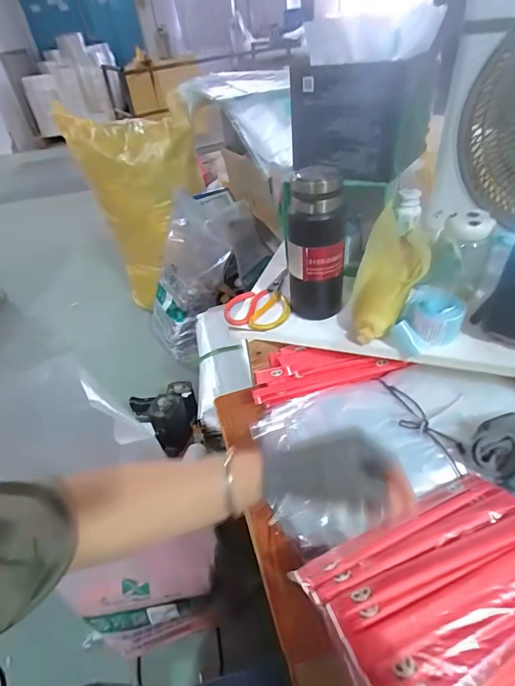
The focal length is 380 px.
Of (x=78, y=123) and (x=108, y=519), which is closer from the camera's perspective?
(x=108, y=519)

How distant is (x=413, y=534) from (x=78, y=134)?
157.2 centimetres

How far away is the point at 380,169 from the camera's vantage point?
0.58 metres

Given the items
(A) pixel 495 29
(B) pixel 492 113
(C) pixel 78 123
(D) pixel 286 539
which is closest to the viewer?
(D) pixel 286 539

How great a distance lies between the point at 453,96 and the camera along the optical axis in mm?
592

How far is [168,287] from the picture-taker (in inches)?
58.33

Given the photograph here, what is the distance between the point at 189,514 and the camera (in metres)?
0.35

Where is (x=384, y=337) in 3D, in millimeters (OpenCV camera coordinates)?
(179, -8, 540)

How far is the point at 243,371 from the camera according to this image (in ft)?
3.57

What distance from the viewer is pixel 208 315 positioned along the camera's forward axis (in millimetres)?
1207

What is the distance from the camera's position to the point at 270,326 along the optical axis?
60.1 cm

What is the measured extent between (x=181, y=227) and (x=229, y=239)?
18.3 centimetres

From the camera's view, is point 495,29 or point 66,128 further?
point 66,128

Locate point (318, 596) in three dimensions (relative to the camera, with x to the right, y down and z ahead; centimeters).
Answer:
(5.8, 24.2, 36.7)

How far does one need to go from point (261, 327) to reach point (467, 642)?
424mm

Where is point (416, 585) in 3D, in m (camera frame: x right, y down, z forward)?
(0.147, 0.223, 0.354)

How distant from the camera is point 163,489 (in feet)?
1.12

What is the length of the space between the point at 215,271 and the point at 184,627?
3.284 feet

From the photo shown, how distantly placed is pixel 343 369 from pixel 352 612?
1.063 ft

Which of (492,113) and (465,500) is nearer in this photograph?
(465,500)

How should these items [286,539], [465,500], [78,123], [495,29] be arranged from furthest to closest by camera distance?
[78,123], [495,29], [286,539], [465,500]

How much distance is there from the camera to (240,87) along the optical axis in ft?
4.32

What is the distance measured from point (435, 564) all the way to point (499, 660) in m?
0.08
